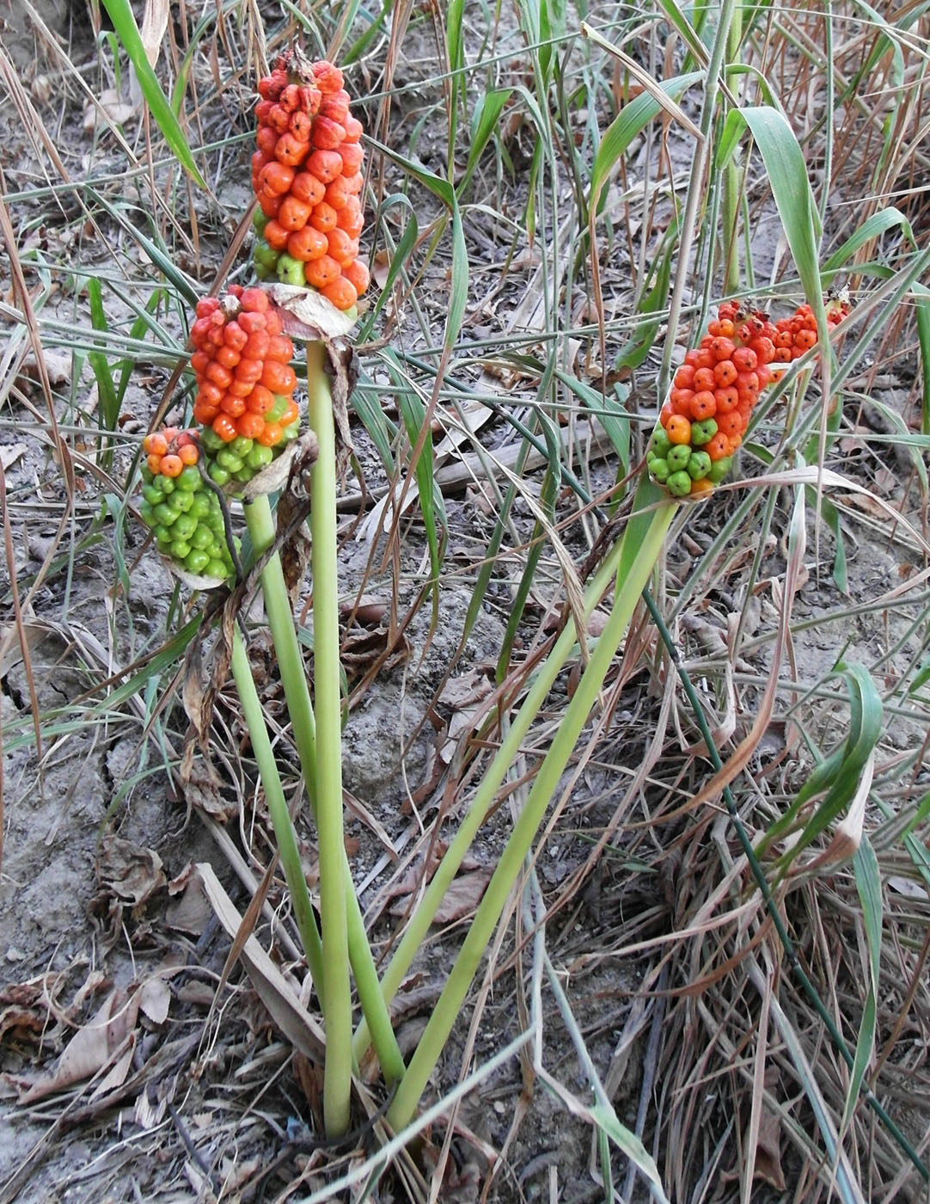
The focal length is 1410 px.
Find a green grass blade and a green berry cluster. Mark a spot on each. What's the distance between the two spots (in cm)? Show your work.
Green grass blade: pixel (873, 942), depth: about 58.4 cm
Green berry cluster: pixel (186, 521), depth: about 54.1 cm
Difference across the image: about 32.5 cm
Depth difference = 58.4 - 54.1 = 4.3 cm
Distance = sqrt(difference across the image^2 + depth difference^2) = sqrt(32.5^2 + 4.3^2) = 32.8 cm
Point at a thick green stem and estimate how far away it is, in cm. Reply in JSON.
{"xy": [331, 746], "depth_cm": 57.5}
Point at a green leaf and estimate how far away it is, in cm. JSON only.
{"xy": [786, 187], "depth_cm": 53.1}
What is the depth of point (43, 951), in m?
0.779
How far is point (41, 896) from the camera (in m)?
0.796
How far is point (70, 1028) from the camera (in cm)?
74.7
